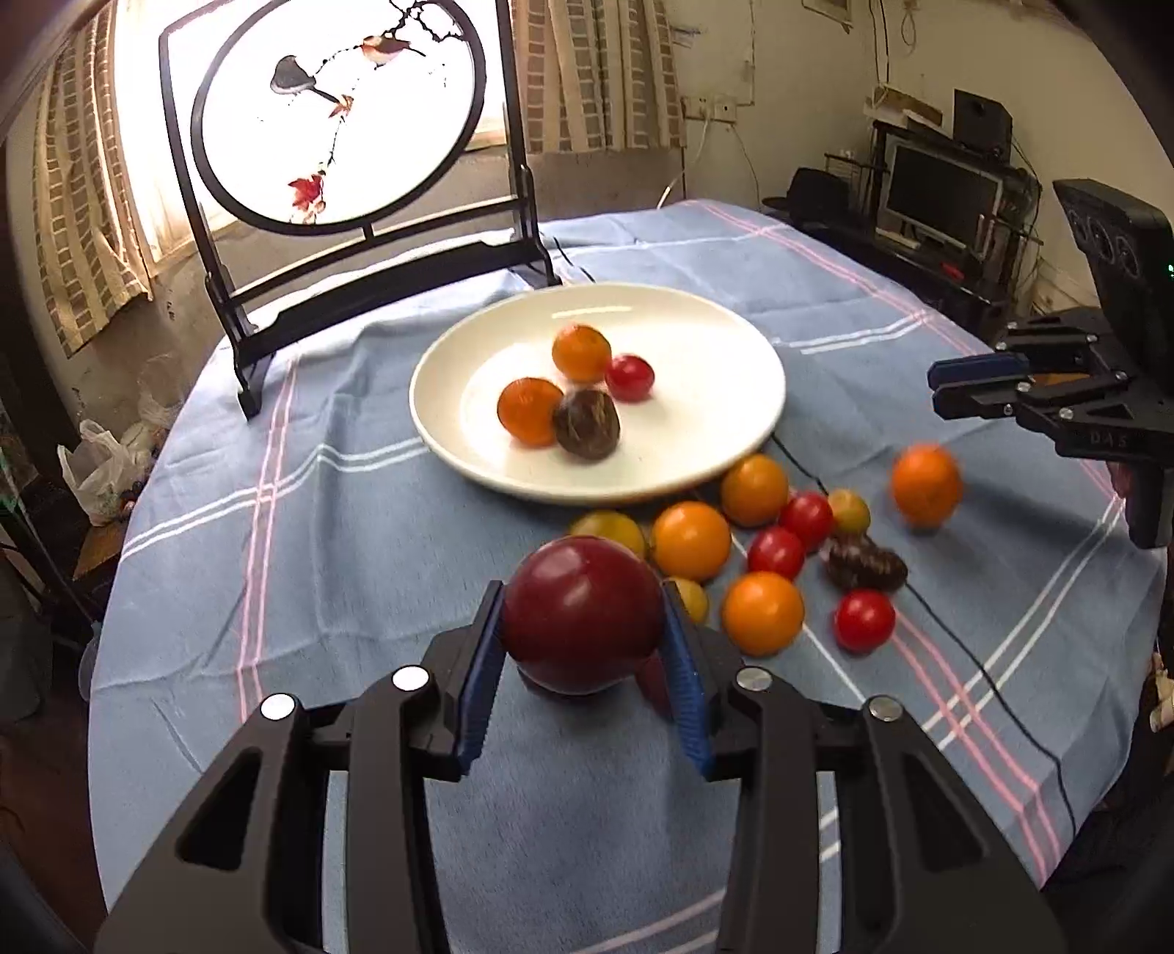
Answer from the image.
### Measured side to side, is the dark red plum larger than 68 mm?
No

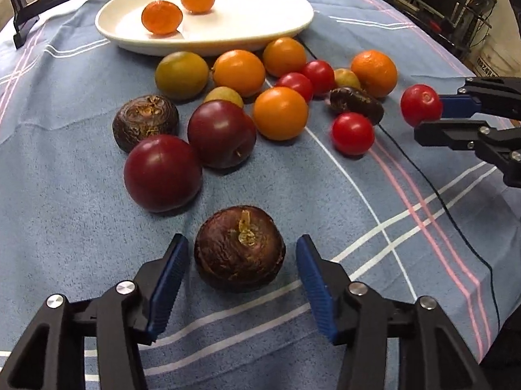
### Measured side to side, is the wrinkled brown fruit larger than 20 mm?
Yes

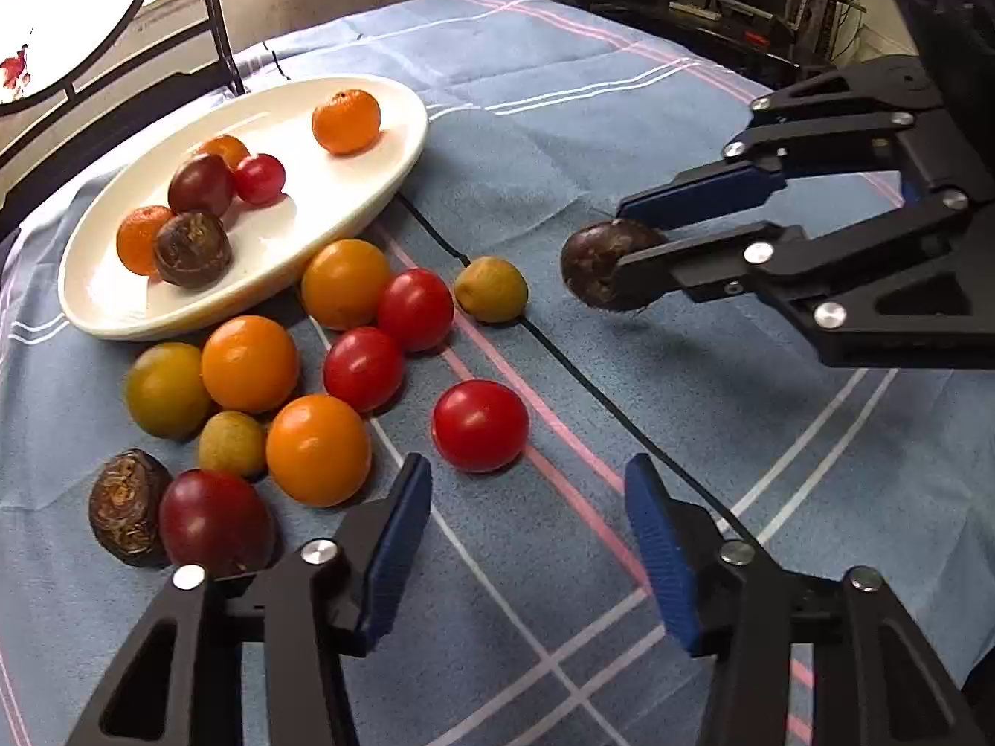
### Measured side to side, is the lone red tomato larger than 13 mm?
Yes

